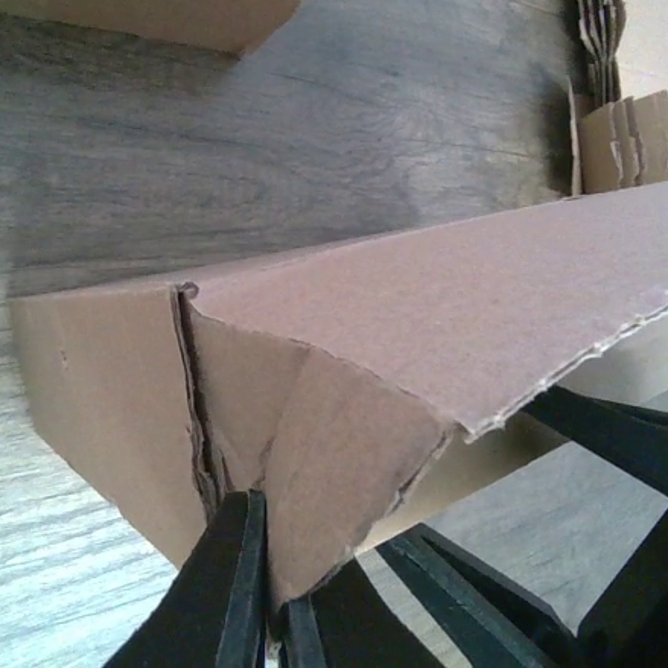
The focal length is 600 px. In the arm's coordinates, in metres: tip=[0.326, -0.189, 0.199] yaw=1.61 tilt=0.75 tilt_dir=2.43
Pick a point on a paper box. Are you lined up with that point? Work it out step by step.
Paper box: pixel (346, 379)
Going straight down, the gripper lands at: (179, 486)
Error right in the image ≈ -0.005 m (measured parallel to the ground, though from here the point appears right of the landing spot)
Error up in the image ≈ 0.023 m
Image right, in the arm's axes = (cos(yaw), sin(yaw)) = (cos(1.61), sin(1.61)) = (-0.039, 0.999)
Image up, in the arm's axes = (-sin(yaw), cos(yaw)) = (-0.999, -0.039)
Move = error right · image right + error up · image up = -0.005 · (-0.039, 0.999) + 0.023 · (-0.999, -0.039) = (-0.023, -0.006) m
Target = tip + move = (0.326, -0.189) + (-0.023, -0.006) = (0.303, -0.195) m
Length of the move = √((-0.023)² + (-0.006)²) = 0.024 m
Lined up (within 0.02 m)? 0.024 ≥ 0.02, so no
